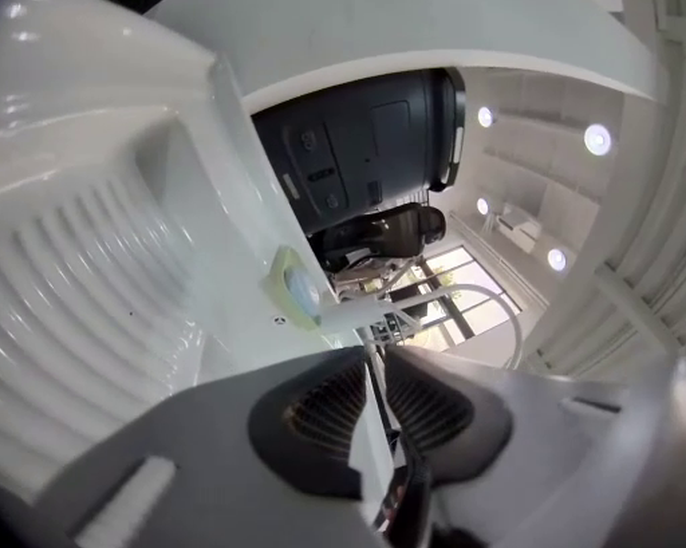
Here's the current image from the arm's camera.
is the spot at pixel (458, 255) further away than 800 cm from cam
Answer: nope
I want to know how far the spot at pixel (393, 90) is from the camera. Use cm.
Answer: 40.2 cm
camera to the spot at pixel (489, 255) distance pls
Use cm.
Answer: 518.1 cm
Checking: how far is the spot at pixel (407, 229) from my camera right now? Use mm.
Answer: 1125 mm
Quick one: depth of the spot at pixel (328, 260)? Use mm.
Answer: 1234 mm
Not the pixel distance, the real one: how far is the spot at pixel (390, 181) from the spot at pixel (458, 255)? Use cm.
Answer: 657.4 cm
